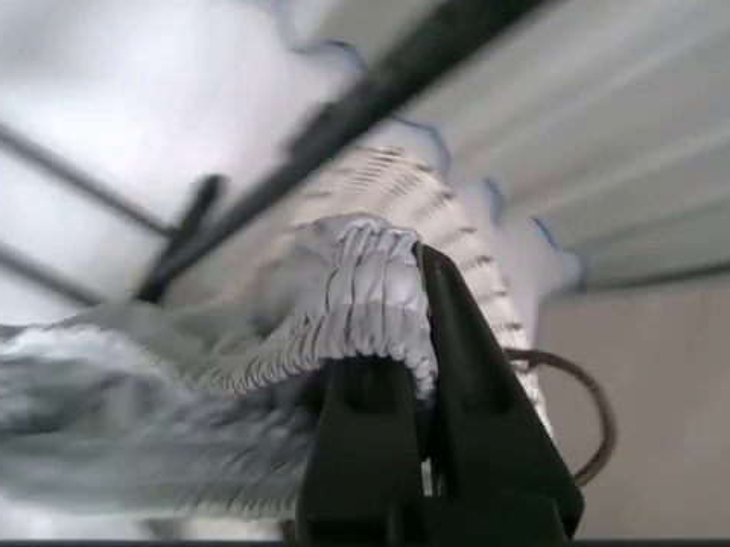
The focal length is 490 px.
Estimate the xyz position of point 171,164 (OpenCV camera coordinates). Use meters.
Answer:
(-0.307, -0.173, 0.775)

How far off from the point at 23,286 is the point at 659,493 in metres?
1.091

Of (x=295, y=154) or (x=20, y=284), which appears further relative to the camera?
(x=20, y=284)

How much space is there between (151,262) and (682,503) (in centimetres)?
98.7

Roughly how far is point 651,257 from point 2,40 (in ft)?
4.525

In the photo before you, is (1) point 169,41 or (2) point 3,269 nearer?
(2) point 3,269

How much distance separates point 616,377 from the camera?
3.465 ft

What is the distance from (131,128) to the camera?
751 mm

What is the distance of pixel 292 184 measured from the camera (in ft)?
1.244

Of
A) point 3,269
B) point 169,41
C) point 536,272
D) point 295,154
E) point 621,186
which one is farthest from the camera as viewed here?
point 536,272

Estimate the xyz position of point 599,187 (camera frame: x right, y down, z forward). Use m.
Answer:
(0.506, -0.186, 1.055)

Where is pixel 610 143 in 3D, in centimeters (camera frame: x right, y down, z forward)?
(48.5, -25.8, 96.6)

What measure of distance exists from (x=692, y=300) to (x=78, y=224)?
1.149 metres

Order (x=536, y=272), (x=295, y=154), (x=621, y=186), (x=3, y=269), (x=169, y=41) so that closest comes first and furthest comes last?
1. (x=295, y=154)
2. (x=3, y=269)
3. (x=169, y=41)
4. (x=621, y=186)
5. (x=536, y=272)

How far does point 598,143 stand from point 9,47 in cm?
100.7

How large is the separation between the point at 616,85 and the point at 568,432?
71.1 cm

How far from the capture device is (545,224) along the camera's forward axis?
128.0 cm

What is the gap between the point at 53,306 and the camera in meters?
0.647

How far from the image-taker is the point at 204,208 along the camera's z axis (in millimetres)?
768

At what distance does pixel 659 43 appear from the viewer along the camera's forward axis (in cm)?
77.0

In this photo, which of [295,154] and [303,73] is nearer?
[295,154]

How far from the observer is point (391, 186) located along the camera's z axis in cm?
49.7

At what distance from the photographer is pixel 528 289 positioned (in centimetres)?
128.0
